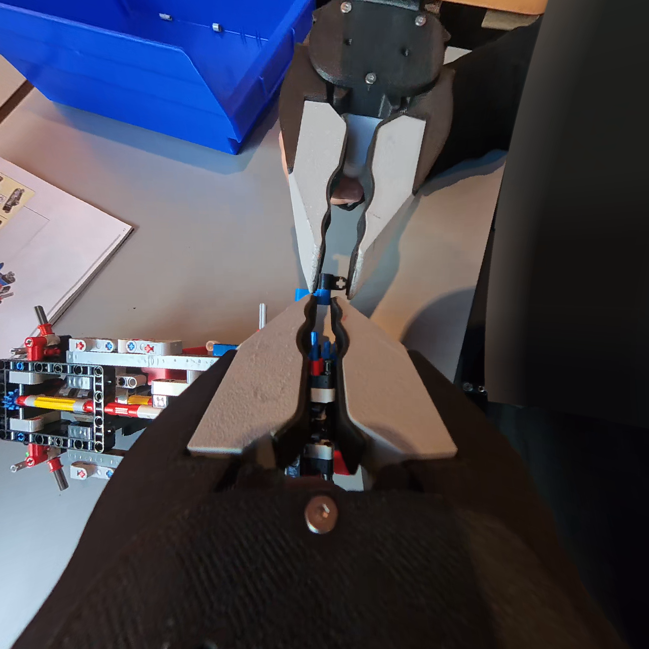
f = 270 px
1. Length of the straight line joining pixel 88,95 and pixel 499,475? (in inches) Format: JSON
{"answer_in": 18.8}
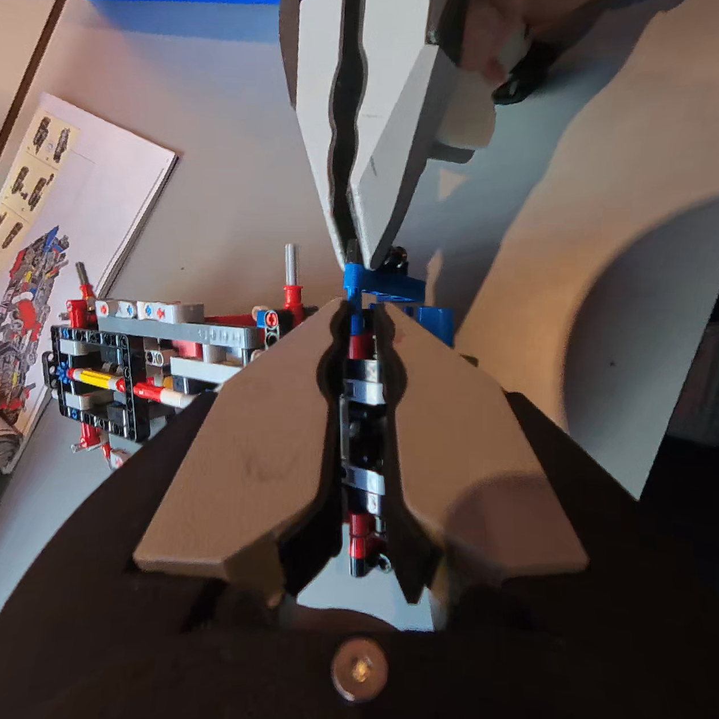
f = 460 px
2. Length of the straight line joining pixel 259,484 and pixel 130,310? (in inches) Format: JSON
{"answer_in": 6.9}
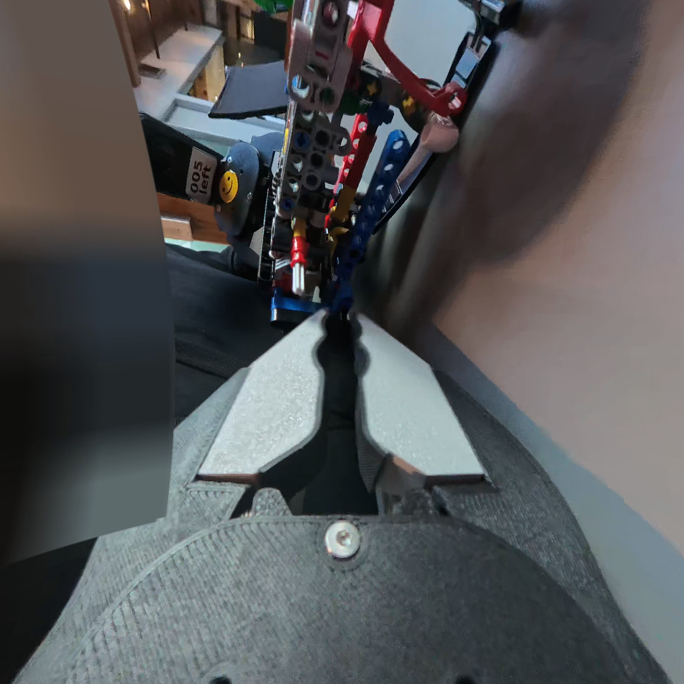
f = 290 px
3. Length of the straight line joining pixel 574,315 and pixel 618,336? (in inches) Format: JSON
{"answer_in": 0.4}
